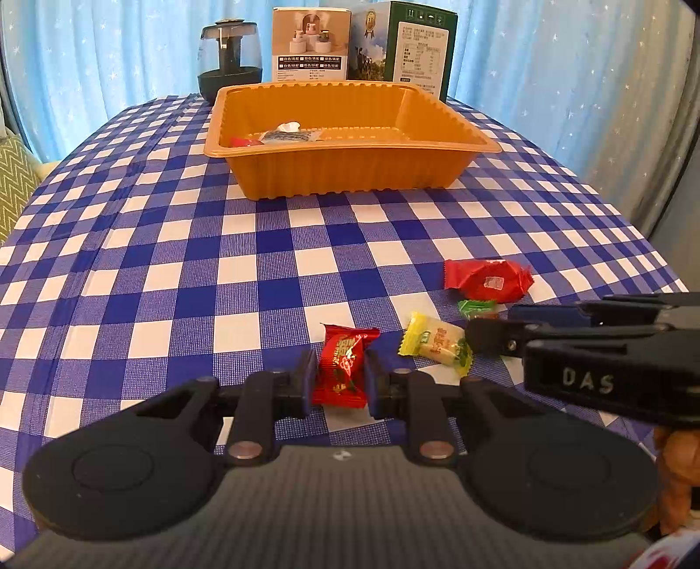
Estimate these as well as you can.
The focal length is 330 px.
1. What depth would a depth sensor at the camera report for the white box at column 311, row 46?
About 459 millimeters
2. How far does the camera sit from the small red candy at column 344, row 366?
About 143 millimeters
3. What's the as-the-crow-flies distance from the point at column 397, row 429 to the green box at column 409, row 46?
About 525 millimeters
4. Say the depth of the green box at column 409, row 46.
About 418 millimeters
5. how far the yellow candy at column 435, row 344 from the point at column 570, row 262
About 194 millimeters
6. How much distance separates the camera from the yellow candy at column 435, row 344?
About 175 millimeters
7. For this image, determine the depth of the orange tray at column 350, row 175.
About 283 millimeters
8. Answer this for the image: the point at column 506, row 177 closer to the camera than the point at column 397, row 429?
No
